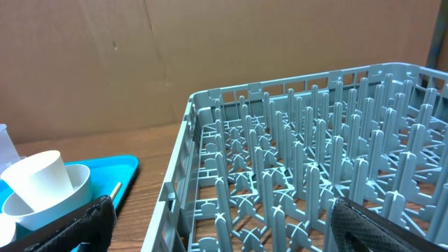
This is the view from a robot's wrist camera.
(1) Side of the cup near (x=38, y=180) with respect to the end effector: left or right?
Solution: Hmm, left.
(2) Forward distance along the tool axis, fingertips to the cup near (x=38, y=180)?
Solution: 19.4 cm along the approach axis.
